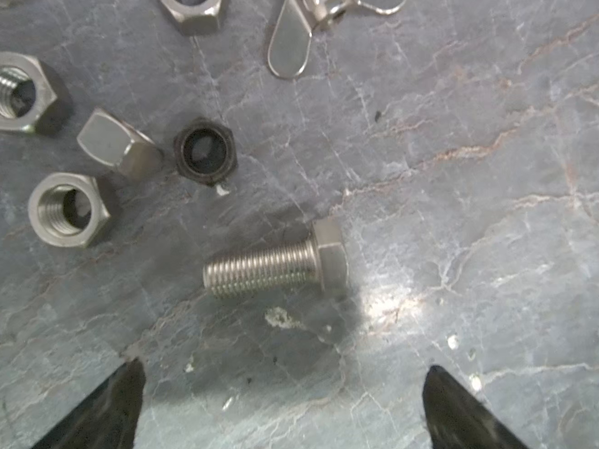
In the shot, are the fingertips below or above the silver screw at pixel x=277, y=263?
below
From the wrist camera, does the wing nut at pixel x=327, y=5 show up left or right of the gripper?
right
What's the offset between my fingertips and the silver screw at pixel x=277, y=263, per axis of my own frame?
0.0 inches to the left, 0.8 inches up, 1.1 inches forward
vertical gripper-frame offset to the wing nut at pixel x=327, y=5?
3.8 inches up
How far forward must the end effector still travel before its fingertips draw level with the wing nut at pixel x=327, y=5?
2.4 inches
